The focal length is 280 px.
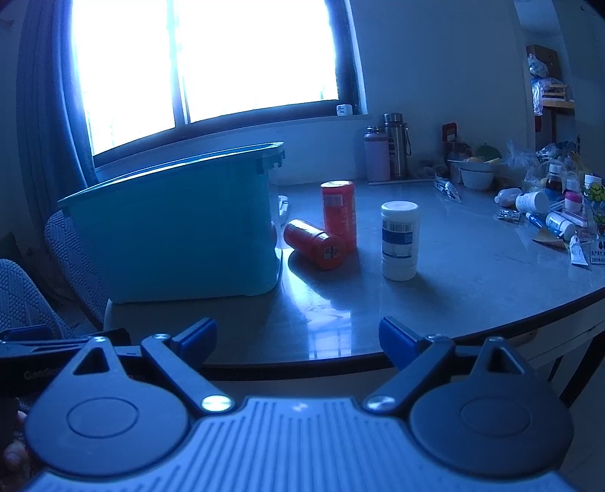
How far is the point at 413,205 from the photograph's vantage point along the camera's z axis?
31.7 cm

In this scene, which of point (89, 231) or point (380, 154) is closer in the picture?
point (89, 231)

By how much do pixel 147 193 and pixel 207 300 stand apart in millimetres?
158

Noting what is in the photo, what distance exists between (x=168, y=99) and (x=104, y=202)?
3.408 feet

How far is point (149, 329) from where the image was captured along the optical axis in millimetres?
302

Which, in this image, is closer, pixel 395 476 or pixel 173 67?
pixel 395 476

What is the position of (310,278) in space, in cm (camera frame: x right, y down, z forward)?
(1.4, 3.8, 37.9)

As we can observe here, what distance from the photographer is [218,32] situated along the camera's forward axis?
0.93 m

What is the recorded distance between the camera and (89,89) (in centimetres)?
95.7

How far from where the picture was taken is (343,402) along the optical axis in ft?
0.18

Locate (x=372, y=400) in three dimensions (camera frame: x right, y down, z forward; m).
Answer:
(0.016, 0.034, 0.055)

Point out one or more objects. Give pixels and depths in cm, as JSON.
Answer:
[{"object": "blue label", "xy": [399, 239], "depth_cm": 31.8}, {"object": "upright red canister", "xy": [339, 213], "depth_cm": 40.4}, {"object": "white bowl", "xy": [477, 176], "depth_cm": 68.7}]

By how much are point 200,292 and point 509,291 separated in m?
0.40

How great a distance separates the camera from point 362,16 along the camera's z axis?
756 mm

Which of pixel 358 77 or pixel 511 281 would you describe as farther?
pixel 358 77

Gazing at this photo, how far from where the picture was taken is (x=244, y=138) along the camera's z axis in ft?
3.18

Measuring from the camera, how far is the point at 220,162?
25.9 cm

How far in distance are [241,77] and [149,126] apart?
481 mm
